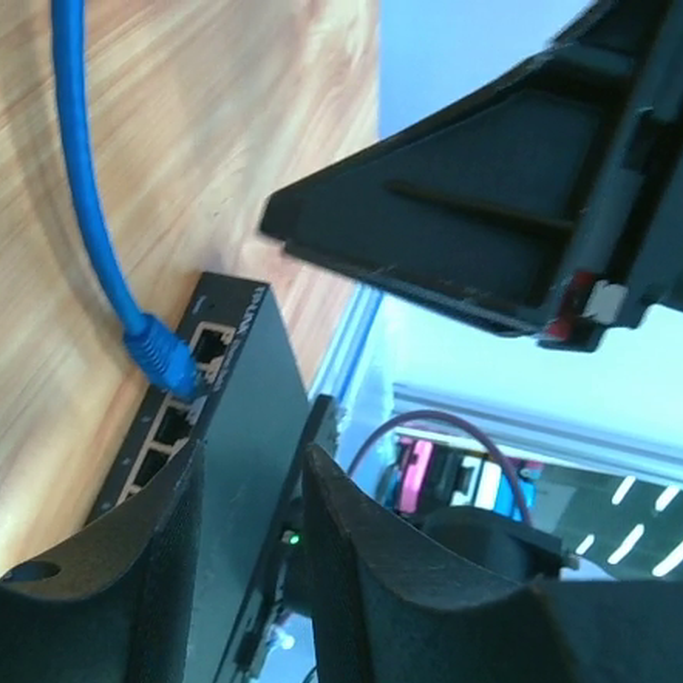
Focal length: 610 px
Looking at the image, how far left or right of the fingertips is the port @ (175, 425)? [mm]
left by 24 millimetres

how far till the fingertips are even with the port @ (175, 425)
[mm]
29 millimetres

